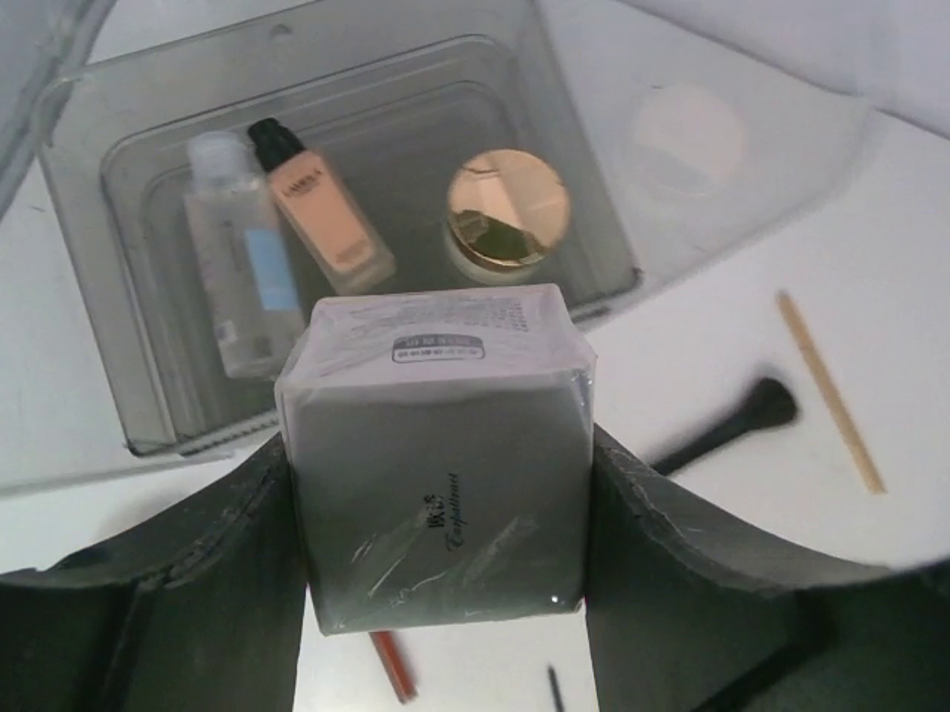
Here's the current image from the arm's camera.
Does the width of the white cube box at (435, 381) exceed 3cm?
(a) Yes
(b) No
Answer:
(a)
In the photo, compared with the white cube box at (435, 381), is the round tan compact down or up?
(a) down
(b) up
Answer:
(b)
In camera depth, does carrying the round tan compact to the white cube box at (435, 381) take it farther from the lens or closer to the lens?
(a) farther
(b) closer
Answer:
(b)
